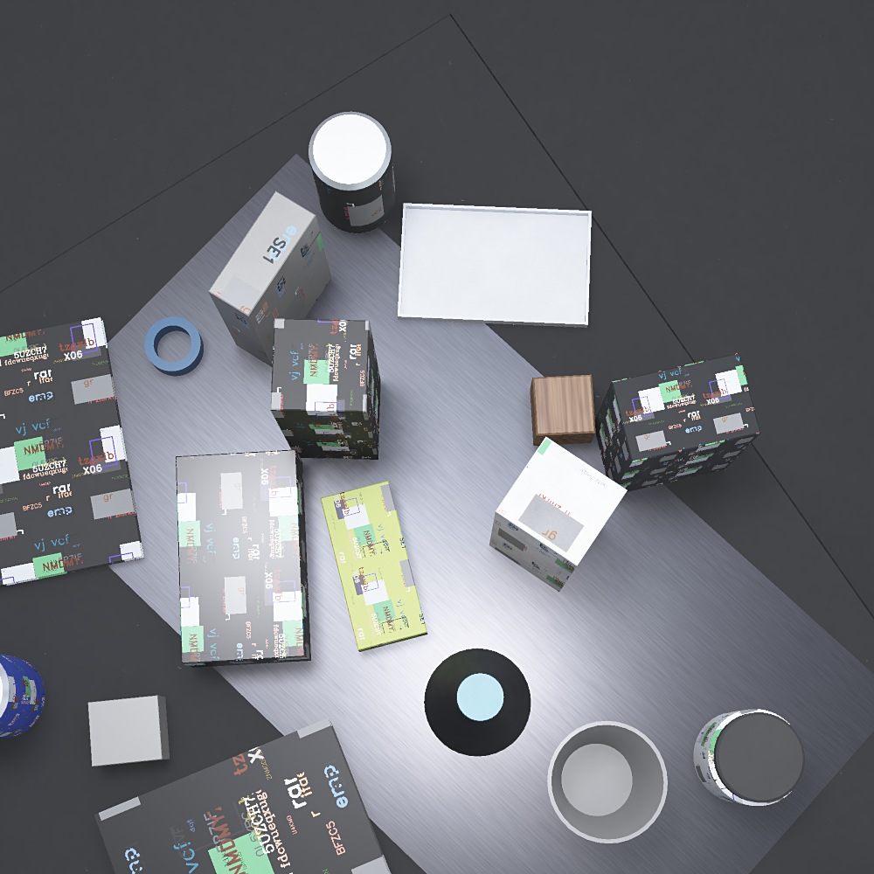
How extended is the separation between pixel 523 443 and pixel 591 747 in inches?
10.13

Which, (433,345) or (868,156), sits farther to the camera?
(868,156)

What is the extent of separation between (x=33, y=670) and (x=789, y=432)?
1.034 metres

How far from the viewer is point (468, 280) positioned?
1444 millimetres

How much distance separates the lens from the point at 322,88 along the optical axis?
2135mm

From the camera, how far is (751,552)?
1.403 meters

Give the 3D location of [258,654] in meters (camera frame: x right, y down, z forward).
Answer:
(-0.141, 0.171, 1.328)

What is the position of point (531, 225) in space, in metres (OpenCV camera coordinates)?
(0.082, -0.182, 1.453)

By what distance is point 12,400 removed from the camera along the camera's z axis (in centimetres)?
142.0

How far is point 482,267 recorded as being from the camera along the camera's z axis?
1.446m

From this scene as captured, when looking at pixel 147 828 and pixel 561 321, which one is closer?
pixel 147 828

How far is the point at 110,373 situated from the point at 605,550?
444mm

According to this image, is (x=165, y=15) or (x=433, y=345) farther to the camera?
(x=165, y=15)

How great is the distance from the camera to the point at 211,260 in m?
1.453

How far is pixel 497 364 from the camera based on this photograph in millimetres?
1434

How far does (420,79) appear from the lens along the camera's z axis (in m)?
1.482

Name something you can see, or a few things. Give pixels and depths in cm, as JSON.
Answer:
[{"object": "box", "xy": [676, 423], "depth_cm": 125.3}]

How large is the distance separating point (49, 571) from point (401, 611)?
0.294 m
